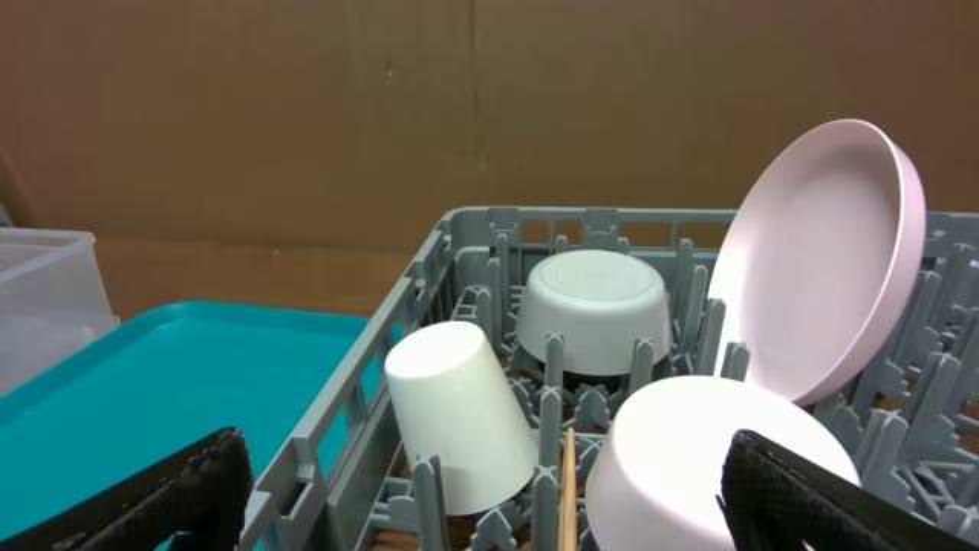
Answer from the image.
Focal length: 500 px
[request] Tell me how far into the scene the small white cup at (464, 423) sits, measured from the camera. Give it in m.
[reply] 0.248 m from the camera.
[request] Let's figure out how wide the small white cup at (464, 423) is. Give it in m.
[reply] About 0.062 m, judging by the image.
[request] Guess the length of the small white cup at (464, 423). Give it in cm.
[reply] Roughly 9.9 cm.
